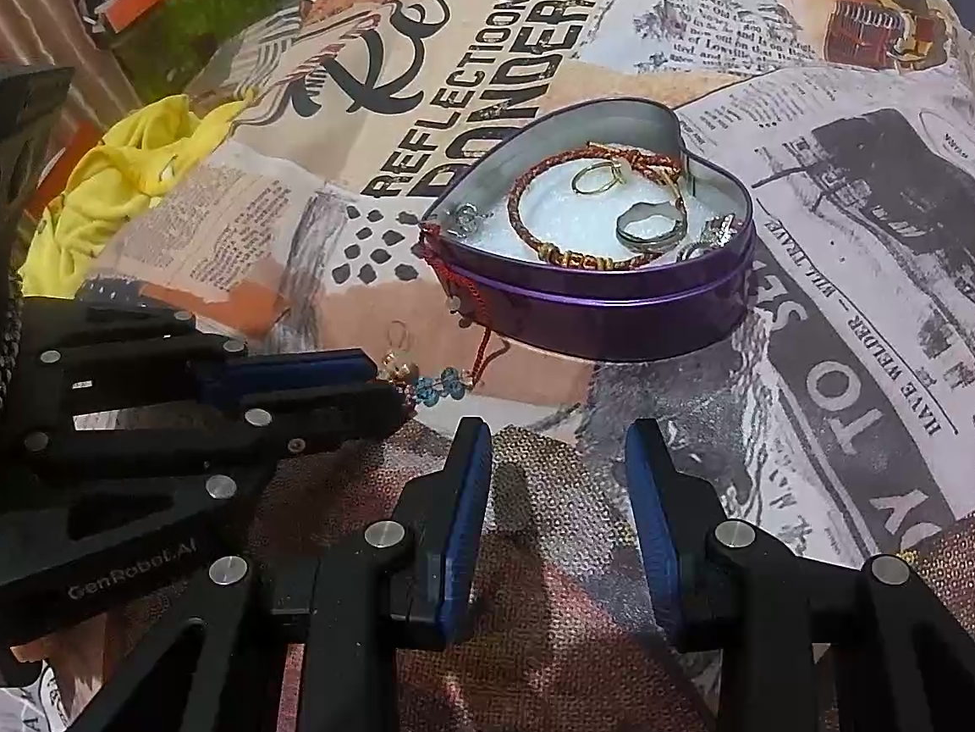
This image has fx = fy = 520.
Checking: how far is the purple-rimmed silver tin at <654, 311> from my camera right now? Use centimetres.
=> 13.6
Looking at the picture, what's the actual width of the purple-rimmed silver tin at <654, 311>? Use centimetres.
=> 9.0
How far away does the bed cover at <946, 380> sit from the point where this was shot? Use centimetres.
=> 11.9
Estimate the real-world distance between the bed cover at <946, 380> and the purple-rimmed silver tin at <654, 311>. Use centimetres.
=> 9.1
